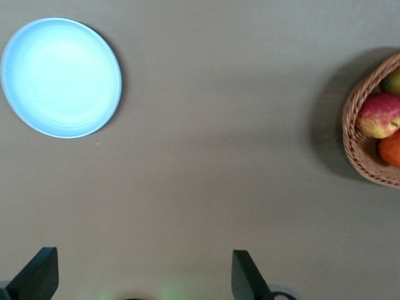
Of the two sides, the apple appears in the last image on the right.
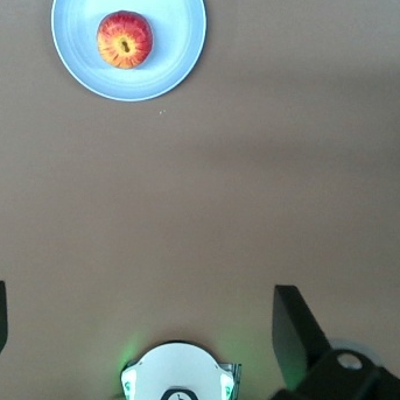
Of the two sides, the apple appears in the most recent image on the left.
